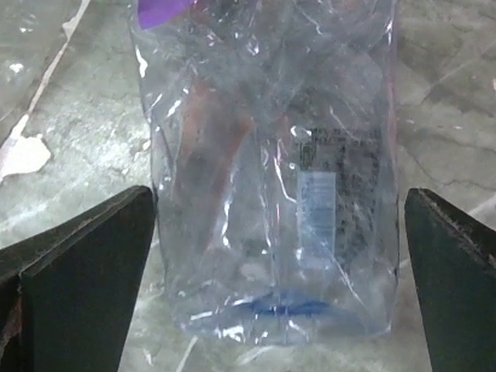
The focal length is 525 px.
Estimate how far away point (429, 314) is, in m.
0.124
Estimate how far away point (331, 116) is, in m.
0.153
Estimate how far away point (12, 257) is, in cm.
9.2
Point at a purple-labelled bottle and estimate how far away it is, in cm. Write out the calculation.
Pixel: (274, 148)
Endpoints: (142, 97), (392, 94)
Size in pixels = sqrt((392 - 142)^2 + (97 - 94)^2) = 250 px
Real size ≈ 7.4 cm
Distance = focal length * real size / size in pixels = 525 * 7.4 / 250 = 15.5 cm
